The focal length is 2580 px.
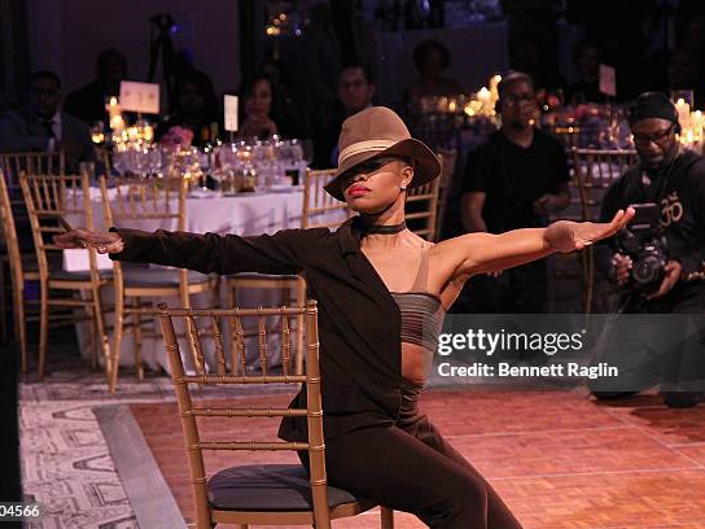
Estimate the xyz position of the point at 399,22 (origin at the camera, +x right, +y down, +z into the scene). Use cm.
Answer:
(43, -220, 2343)

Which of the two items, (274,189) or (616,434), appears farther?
(274,189)

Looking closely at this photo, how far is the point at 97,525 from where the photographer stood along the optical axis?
25.3ft

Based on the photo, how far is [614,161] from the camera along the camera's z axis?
13617 mm

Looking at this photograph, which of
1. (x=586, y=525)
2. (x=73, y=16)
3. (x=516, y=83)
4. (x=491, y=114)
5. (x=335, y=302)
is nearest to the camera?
(x=335, y=302)

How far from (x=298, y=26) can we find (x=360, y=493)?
64.2 feet

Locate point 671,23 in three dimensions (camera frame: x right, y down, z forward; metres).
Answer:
(2.75, -2.07, 22.16)

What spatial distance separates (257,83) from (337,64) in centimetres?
462

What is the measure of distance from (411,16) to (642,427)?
13.7 m

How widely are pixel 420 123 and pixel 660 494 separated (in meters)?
9.22

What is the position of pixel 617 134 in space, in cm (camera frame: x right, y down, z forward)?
(143, -70, 1394)

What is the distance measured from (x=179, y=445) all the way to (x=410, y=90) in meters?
10.1

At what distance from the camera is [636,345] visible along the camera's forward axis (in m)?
10.9

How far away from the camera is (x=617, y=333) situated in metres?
11.0

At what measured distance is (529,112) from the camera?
11.9m

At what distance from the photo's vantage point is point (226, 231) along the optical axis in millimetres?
11750

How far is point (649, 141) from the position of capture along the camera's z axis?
10.4m

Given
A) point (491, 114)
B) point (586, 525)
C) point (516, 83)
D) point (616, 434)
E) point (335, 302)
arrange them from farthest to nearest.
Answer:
point (491, 114) → point (516, 83) → point (616, 434) → point (586, 525) → point (335, 302)

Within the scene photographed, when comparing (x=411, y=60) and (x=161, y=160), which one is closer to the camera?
(x=161, y=160)

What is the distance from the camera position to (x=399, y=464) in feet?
17.0

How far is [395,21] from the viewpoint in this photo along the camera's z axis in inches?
923

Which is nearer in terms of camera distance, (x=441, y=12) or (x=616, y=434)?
(x=616, y=434)

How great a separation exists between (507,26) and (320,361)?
57.4ft
